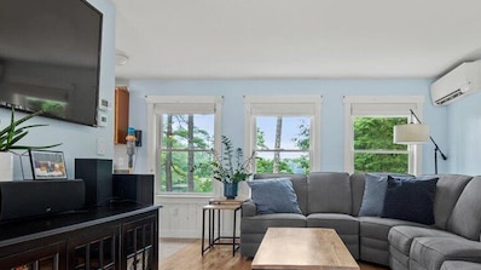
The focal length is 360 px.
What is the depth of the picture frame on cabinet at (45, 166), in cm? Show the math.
Endpoints: (30, 164), (65, 164)
Real size ≈ 18.7 cm
Apparent size = 65 - 30 = 35 px
Distance = focal length · real size / apparent size = 360 · 18.7 / 35 = 192.3 cm
